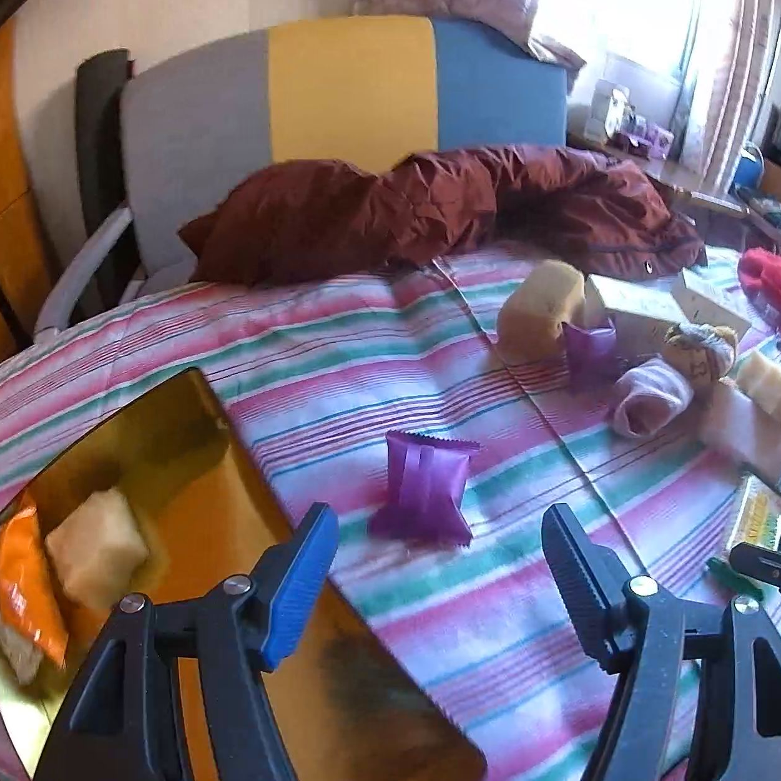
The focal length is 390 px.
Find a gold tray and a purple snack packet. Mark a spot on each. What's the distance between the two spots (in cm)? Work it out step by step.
Gold tray: at (210, 505), depth ≈ 21.0 cm
Purple snack packet: at (424, 486), depth ≈ 20.0 cm
Offset in the image plane ≈ 14.0 cm
Depth offset = 21.0 − 20.0 = 1.0 cm
Straight-line distance = √(offset in the image plane² + depth offset²) = √(14.0² + 1.0²) = 14.0 cm
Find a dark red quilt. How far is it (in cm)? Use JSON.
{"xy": [447, 206], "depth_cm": 32.9}
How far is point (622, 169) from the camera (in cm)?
40.9
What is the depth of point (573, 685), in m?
0.16
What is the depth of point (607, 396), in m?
0.29
